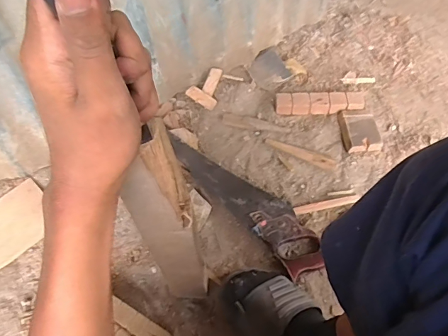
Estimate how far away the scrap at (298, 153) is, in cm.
82.1
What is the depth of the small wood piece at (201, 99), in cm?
87.1
